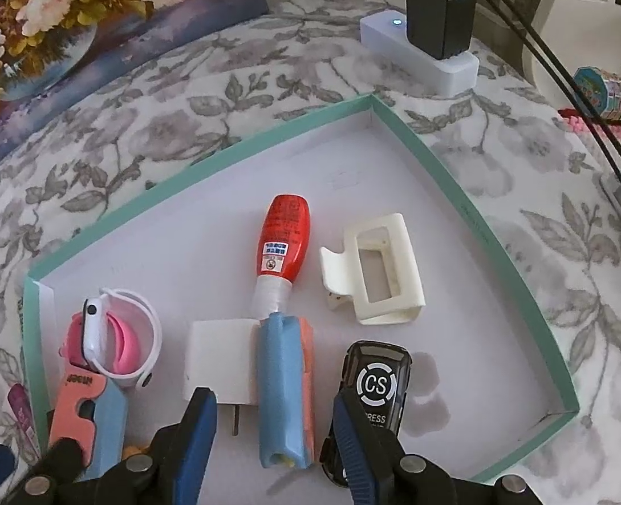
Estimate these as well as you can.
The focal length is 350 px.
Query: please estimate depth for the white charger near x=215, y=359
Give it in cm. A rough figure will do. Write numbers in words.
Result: Sixteen centimetres
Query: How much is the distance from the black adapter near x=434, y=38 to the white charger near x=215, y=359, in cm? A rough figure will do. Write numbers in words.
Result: Twenty-eight centimetres
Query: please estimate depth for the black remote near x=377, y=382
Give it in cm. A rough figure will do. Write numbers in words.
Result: Fifteen centimetres
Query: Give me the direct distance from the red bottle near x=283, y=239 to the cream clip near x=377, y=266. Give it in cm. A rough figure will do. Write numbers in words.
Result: Five centimetres
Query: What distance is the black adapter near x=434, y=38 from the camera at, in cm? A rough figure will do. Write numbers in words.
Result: Twenty-three centimetres
